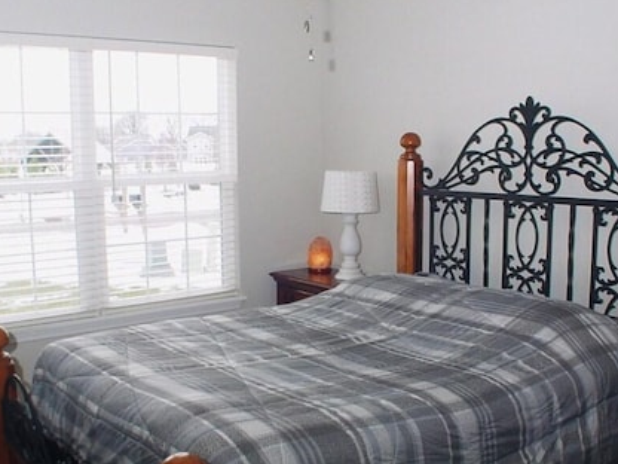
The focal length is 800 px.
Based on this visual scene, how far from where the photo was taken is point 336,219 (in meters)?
4.78

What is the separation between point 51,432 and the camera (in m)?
2.71

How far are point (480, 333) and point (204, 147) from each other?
2045 mm

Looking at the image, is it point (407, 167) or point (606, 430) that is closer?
point (606, 430)

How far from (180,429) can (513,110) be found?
7.25 ft

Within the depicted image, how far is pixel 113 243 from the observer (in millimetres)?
4138

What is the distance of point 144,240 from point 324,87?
4.61 ft

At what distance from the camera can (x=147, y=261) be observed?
13.9 ft

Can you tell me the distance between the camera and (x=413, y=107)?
13.8ft

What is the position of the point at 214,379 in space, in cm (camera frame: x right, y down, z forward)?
(-30, 47, 255)

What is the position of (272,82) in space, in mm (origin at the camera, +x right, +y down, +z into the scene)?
(-204, -835, 4560)

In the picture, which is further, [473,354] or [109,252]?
[109,252]

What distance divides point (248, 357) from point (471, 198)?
58.0 inches

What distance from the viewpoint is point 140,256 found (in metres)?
4.22

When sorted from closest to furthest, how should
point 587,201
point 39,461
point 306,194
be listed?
point 39,461 → point 587,201 → point 306,194

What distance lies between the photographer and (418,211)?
3.97 meters

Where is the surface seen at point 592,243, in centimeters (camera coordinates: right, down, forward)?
(118, 5, 333)

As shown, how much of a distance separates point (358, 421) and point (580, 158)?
1.72 metres

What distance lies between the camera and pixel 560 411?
2585 millimetres

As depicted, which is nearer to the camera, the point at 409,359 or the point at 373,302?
the point at 409,359

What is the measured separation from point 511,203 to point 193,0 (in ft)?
6.40

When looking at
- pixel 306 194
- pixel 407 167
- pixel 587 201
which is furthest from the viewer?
pixel 306 194

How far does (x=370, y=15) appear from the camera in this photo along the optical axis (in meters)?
4.42
